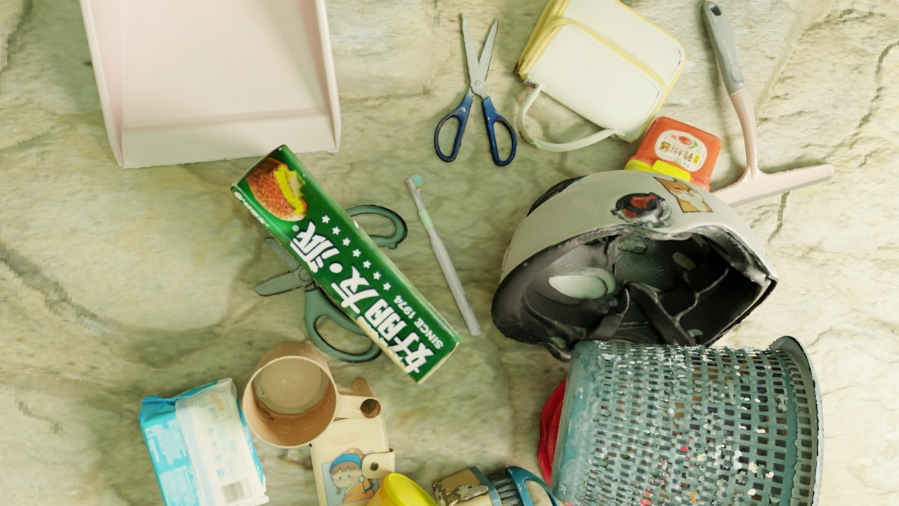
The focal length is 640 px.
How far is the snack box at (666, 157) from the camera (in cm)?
72.0
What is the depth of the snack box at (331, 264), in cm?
61.1
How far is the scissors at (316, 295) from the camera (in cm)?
67.7
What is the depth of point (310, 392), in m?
0.588
